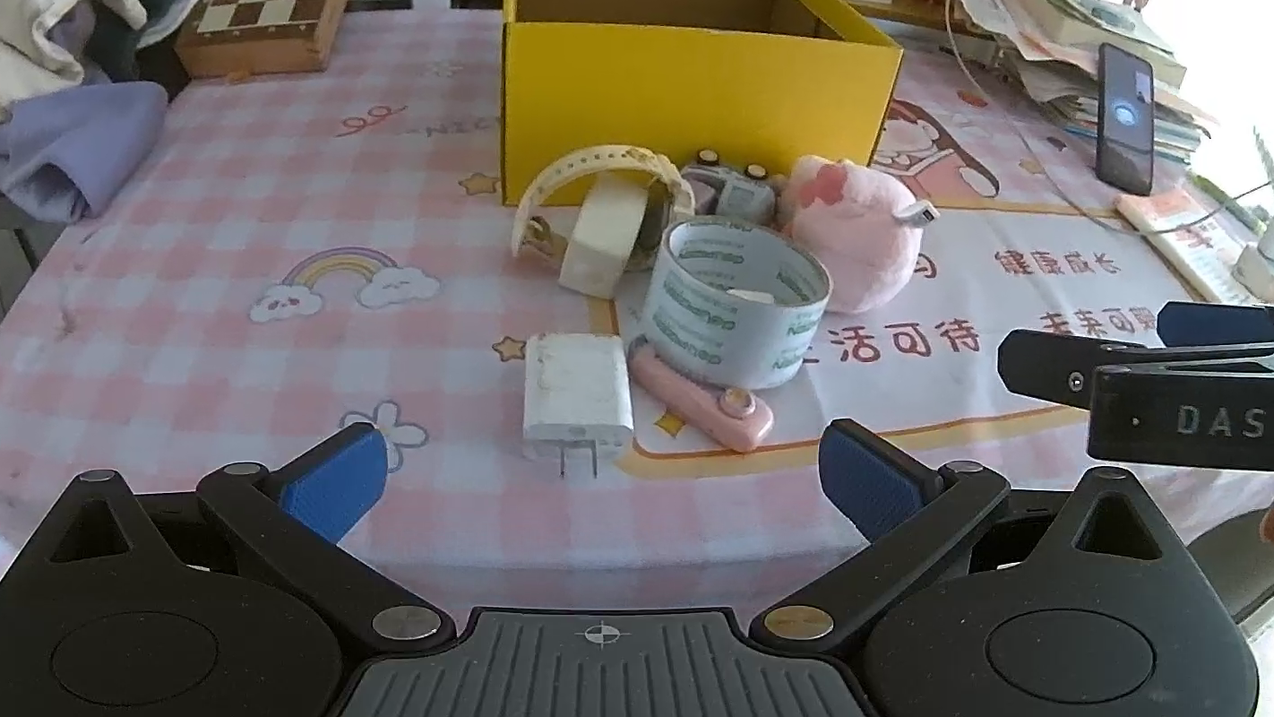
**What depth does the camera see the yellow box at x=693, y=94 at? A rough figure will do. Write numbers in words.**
Thirty-six centimetres.

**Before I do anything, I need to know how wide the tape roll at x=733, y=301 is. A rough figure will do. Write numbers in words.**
Eight centimetres.

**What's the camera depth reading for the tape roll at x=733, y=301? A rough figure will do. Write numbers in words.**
Twenty-seven centimetres.

